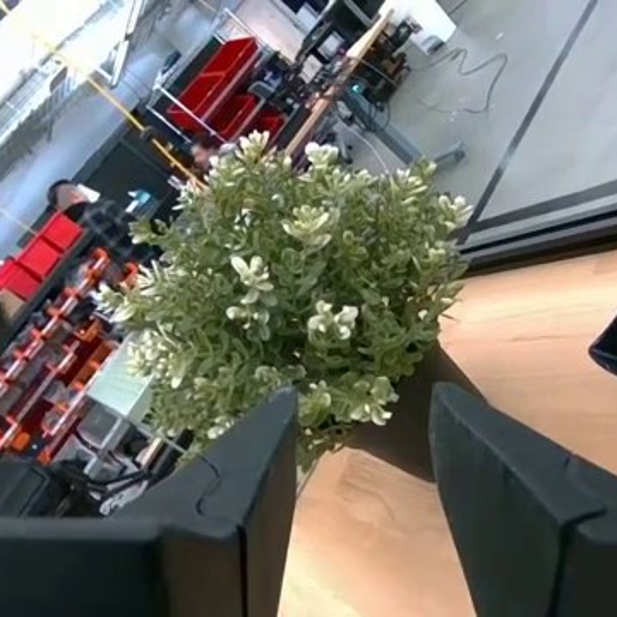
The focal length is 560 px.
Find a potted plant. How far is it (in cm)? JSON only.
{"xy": [297, 292], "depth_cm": 24.7}
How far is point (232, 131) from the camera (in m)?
3.507
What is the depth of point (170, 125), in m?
3.465
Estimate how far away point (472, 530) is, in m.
0.083
